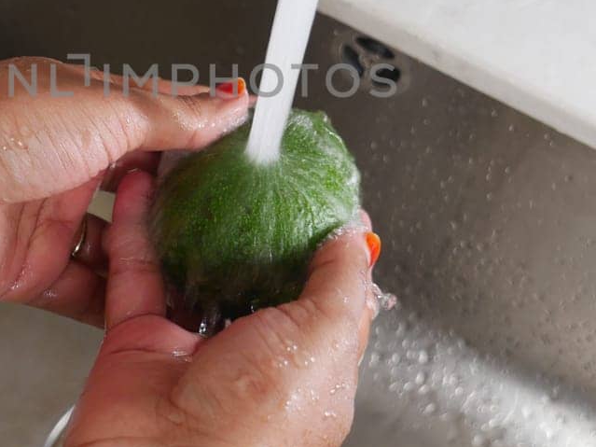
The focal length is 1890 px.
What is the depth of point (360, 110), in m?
0.80
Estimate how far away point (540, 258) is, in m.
0.79
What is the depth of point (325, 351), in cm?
62.7
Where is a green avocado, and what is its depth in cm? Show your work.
Location: (253, 216)
Opposite edges: (168, 282), (344, 146)
Size in the image = sqrt((344 - 168)**2 + (282 - 146)**2) = 222 px
Physical size ~ 7.9 cm
Depth = focal length * physical size / size in the image = 1890 * 7.9 / 222 = 67.3 cm
